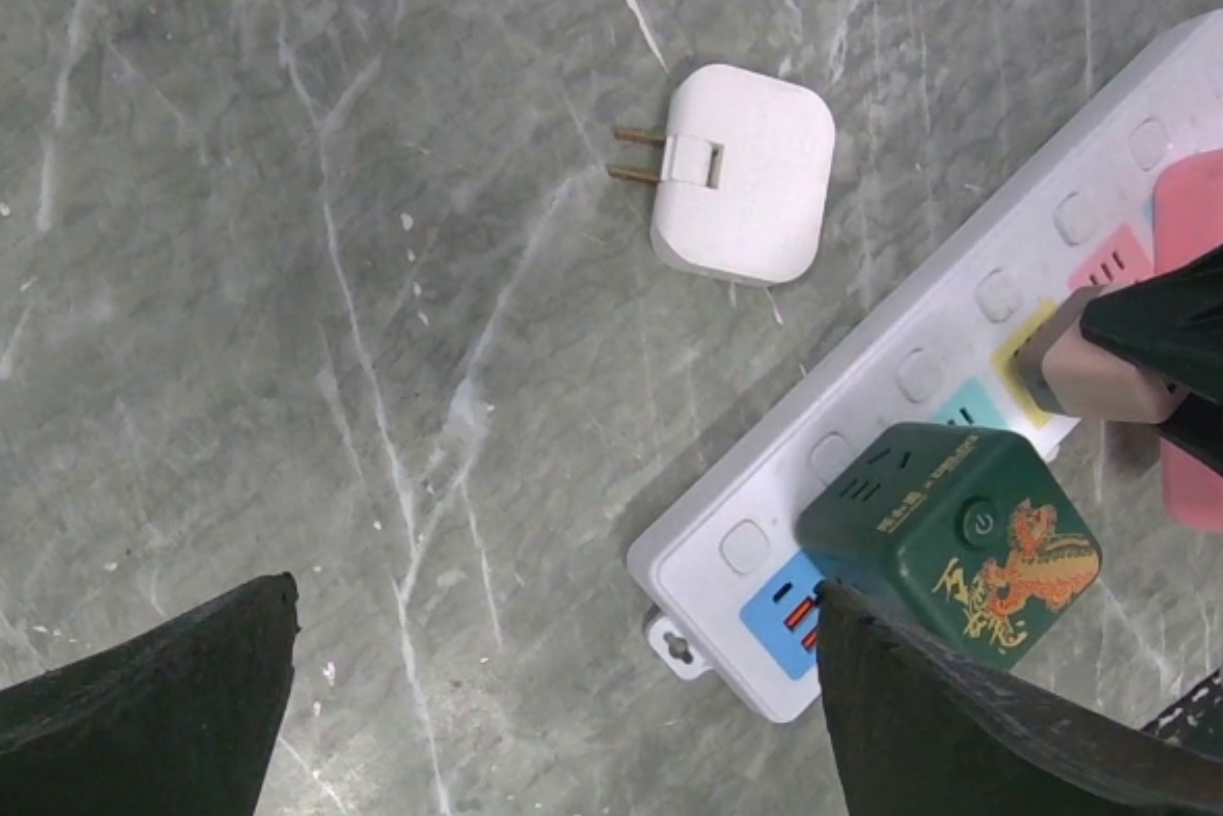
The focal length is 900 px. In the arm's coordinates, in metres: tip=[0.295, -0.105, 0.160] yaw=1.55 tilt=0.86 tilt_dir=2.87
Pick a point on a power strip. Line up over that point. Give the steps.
Power strip: pixel (1060, 235)
Going straight down, the gripper lands at: (443, 517)
Error right in the image ≈ 0.210 m
Error up in the image ≈ 0.099 m
Image right, in the arm's axes = (cos(yaw), sin(yaw)) = (cos(1.55), sin(1.55)) = (0.021, 1.000)
Image up, in the arm's axes = (-sin(yaw), cos(yaw)) = (-1.000, 0.021)
Move = error right × image right + error up × image up = 0.210 × (0.021, 1.000) + 0.099 × (-1.000, 0.021) = (-0.095, 0.212) m
Goal = tip + move = (0.295, -0.105) + (-0.095, 0.212) = (0.200, 0.107) m
Distance to move = √((-0.095)² + 0.212²) = 0.232 m
Lined up before moving (within 0.02 m)? 0.232 ≥ 0.02, so no
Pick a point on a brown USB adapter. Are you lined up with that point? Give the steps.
Brown USB adapter: pixel (1084, 383)
Going straight down, the gripper lands at: (443, 517)
Error right in the image ≈ 0.187 m
Error up in the image ≈ 0.045 m
Image right, in the arm's axes = (cos(yaw), sin(yaw)) = (cos(1.55), sin(1.55)) = (0.021, 1.000)
Image up, in the arm's axes = (-sin(yaw), cos(yaw)) = (-1.000, 0.021)
Move = error right × image right + error up × image up = 0.187 × (0.021, 1.000) + 0.045 × (-1.000, 0.021) = (-0.041, 0.188) m
Goal = tip + move = (0.295, -0.105) + (-0.041, 0.188) = (0.254, 0.083) m
Distance to move = √((-0.041)² + 0.188²) = 0.192 m
Lined up (within 0.02 m)? 0.192 ≥ 0.02, so no
